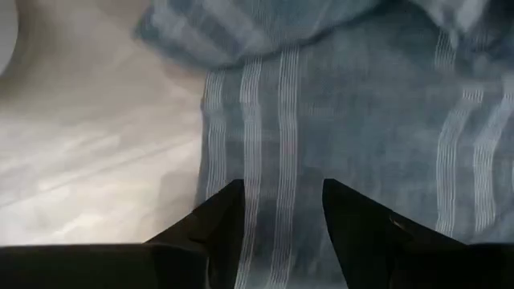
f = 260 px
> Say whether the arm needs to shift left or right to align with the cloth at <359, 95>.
right
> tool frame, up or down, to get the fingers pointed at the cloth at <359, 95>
up
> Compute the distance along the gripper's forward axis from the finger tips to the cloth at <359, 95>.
2.5 cm
